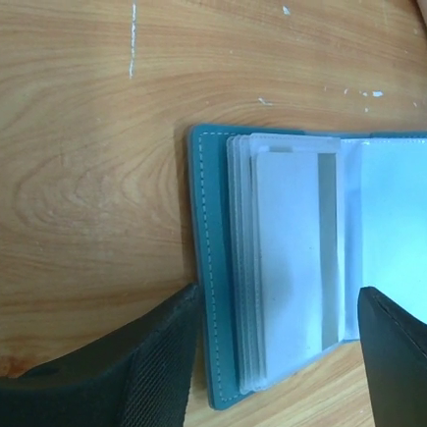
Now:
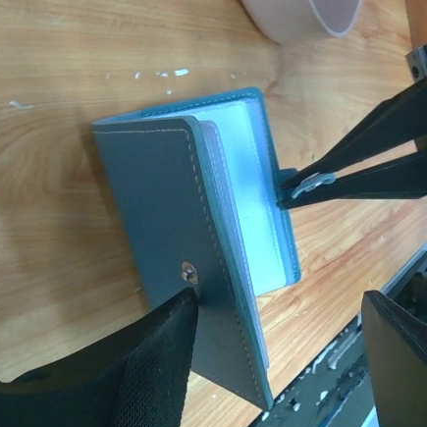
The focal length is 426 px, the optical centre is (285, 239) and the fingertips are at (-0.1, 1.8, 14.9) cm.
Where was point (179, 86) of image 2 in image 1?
[374, 106]
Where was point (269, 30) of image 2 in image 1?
out of view
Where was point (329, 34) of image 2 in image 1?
out of view
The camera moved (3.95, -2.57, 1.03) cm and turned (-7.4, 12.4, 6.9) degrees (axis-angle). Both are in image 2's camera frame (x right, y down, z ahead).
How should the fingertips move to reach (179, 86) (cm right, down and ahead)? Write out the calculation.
Same point in image 1: (374, 106)
Lens distortion: small
Without the rotation = (374, 106) rotated by (7.4, -12.4, -6.9) degrees = (262, 41)
Parallax in x = 262 - 179 = 83 px
Pixels from centre = 262 - 285 = -23 px
Depth = (focal length · move right - pixels from centre · move ahead) / parallax = (426 · 3.95 - (-23) · 1.03) / 83 = (1682.7 - (-23.69)) / 83 = 1706.39 / 83 = 20.6 cm
Right of the camera = (x - centre x) · depth / focal length = (179 - 285) · 20.6 / 426 = -5.1 cm
Down from the camera = (y - centre y) · depth / focal length = (86 - 239) · 20.6 / 426 = -7.4 cm
Offset = (right, down, depth) - fingertips = (-5.1, -7.4, 20.6) - (-0.1, 1.8, 14.9) = (-5.0, -9.2, 5.7) cm
Between the fingers? no
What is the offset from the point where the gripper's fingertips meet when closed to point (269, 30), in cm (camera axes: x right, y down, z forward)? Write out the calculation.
Same point in image 1: out of view, so can't triangulate
Depth ≈ 23.7 cm
Right of the camera = (x - centre x) · depth / focal length = (269 - 285) · 23.7 / 426 = -0.9 cm
Down from the camera = (y - centre y) · depth / focal length = (30 - 239) · 23.7 / 426 = -11.6 cm
Offset = (right, down, depth) - fingertips = (-0.9, -11.6, 23.7) - (-0.1, 1.8, 14.9) = (-0.8, -13.4, 8.8) cm
Between the fingers? no
